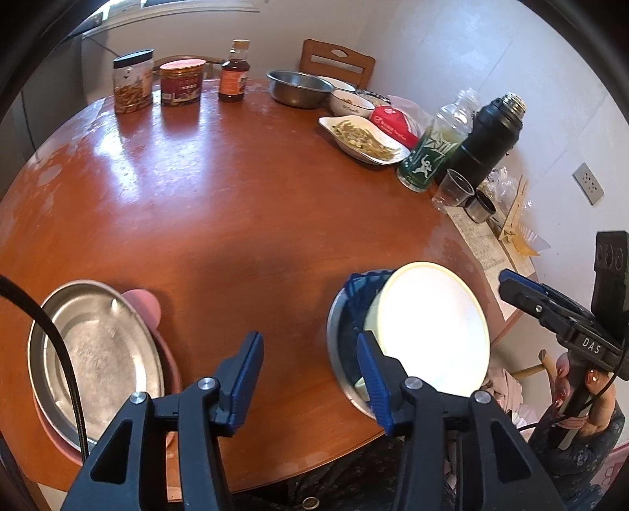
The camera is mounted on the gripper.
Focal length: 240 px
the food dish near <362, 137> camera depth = 17.0 inches
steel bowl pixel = <298, 89>
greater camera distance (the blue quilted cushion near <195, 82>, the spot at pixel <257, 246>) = no blue quilted cushion visible
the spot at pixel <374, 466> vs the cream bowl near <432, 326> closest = the cream bowl near <432, 326>
